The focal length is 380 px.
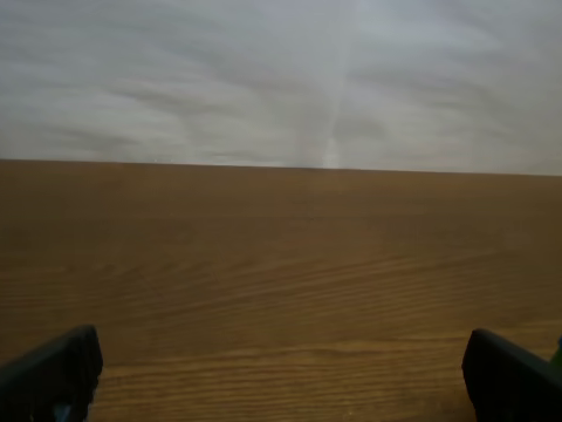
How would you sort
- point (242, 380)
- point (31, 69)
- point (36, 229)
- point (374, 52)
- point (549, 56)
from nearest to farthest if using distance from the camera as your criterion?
point (242, 380) → point (36, 229) → point (31, 69) → point (374, 52) → point (549, 56)

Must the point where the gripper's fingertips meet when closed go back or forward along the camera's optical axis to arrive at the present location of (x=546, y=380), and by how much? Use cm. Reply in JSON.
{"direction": "back", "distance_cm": 2.7}

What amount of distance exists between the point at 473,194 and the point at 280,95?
385mm

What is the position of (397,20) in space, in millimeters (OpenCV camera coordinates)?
(180, -293, 584)

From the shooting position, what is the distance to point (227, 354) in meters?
0.309

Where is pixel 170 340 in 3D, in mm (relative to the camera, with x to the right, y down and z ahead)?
(-92, 107, 313)

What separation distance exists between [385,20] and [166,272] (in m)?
0.490

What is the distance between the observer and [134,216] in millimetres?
470

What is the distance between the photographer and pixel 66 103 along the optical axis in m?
0.541

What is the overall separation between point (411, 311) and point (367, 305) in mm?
45

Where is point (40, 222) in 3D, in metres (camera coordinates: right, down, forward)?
(-0.278, 0.013, 0.434)

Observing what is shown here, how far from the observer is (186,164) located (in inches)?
24.78

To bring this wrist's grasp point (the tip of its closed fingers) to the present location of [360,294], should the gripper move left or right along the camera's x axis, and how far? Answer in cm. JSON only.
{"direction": "right", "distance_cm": 8.3}

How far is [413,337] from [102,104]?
1.684 feet

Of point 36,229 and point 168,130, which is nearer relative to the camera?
point 36,229

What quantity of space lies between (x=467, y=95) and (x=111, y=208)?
616 mm

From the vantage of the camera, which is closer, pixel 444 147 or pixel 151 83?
pixel 151 83

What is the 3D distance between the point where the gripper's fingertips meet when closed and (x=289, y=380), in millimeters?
221

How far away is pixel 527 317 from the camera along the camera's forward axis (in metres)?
0.399

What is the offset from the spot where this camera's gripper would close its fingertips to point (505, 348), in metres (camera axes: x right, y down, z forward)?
(0.049, -0.006, -0.014)

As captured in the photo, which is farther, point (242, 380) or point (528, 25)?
point (528, 25)

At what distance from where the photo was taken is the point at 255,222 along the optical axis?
0.497m

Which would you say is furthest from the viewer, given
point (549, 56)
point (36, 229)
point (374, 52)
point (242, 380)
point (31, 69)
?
point (549, 56)

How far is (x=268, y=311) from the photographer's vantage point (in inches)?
14.07

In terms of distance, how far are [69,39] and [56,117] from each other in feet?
0.373

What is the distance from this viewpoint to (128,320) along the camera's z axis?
12.80 inches

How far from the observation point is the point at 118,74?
53.8cm
